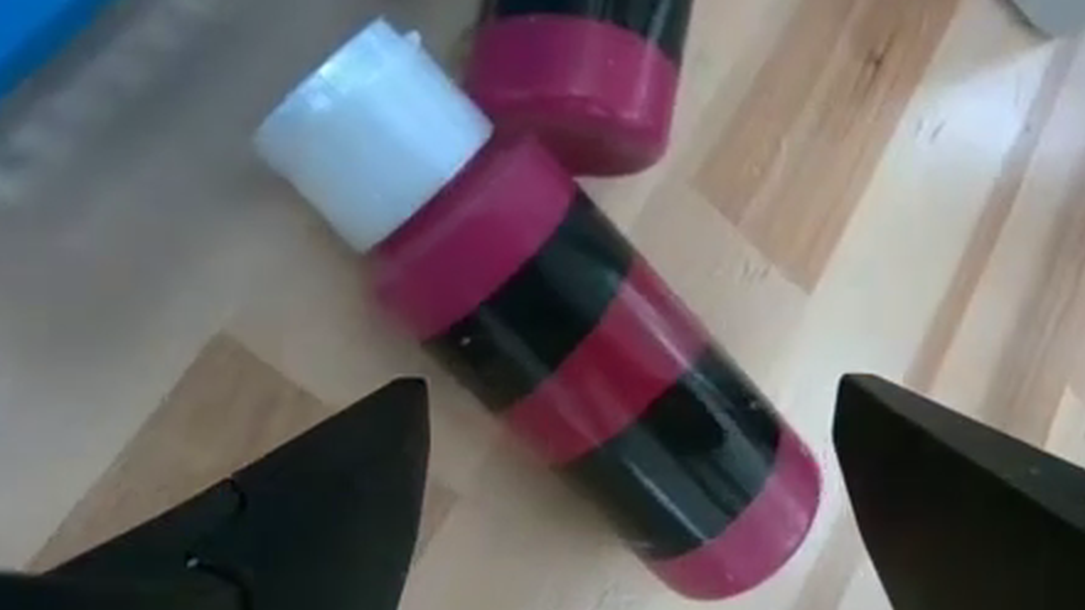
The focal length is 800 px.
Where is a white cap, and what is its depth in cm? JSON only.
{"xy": [375, 131], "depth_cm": 10.0}
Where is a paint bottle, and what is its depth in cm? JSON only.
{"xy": [515, 281], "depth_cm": 10.5}
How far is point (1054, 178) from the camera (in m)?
0.22
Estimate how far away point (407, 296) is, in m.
0.11
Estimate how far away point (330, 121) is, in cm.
9.9
